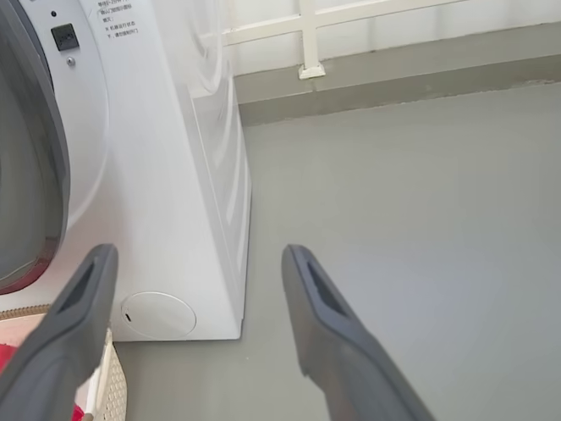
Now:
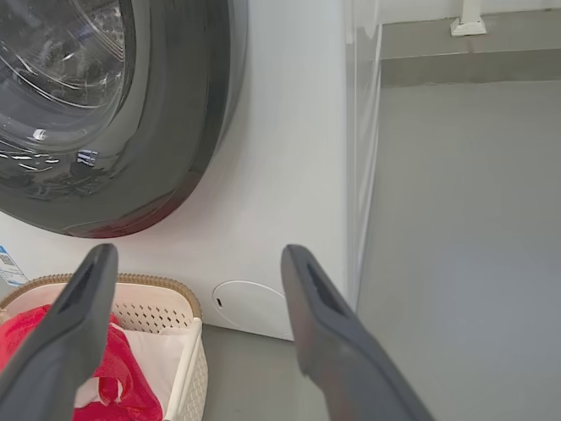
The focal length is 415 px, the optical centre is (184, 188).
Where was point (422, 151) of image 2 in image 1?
[288, 172]
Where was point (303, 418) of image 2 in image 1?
[207, 403]
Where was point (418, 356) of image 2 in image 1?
[292, 333]
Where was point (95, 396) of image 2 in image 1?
hidden
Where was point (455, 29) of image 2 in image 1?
[301, 73]
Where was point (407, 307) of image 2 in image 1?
[282, 297]
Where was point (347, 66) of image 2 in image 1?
[181, 110]
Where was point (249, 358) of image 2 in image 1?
[159, 365]
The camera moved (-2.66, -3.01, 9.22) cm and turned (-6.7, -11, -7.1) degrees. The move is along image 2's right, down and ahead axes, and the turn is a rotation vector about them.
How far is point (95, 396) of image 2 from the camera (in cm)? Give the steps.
Same point in image 1: hidden, so can't triangulate
Depth: about 42.3 cm
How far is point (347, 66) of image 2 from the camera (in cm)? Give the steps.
Same point in image 1: (181, 110)
Lens distortion: small
Corrected for the turn = (181, 110) rotated by (6.7, 11, 7.1) degrees = (276, 62)
Shift in x = 276 - 347 = -71 px
Pixels from centre = 276 - 184 = 92 px
Depth = (focal length * move right - pixels from centre * move ahead) / shift = (415 * (-2.66) - 92 * 9.22) / (-71) = (-1103.9 - 848.24) / (-71) = -1952.14 / (-71) = 27.5 cm
